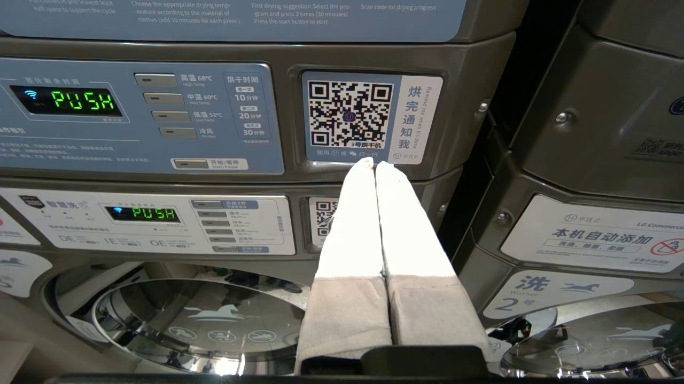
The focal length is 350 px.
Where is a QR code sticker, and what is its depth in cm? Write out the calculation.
Position in the image: (350, 104)
Edge pixels: (308, 113), (389, 116)
Apparent span = √((389 − 308)² + (116 − 113)²) = 81 px
Actual span ≈ 6.1 cm
Distance from the camera = focal length × actual span / apparent span = 350 × 6.1 / 81 = 26.4 cm
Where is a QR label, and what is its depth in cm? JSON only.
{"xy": [321, 204], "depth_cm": 34.7}
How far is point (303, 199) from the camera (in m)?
0.34
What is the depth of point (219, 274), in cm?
48.0
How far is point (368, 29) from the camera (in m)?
0.21
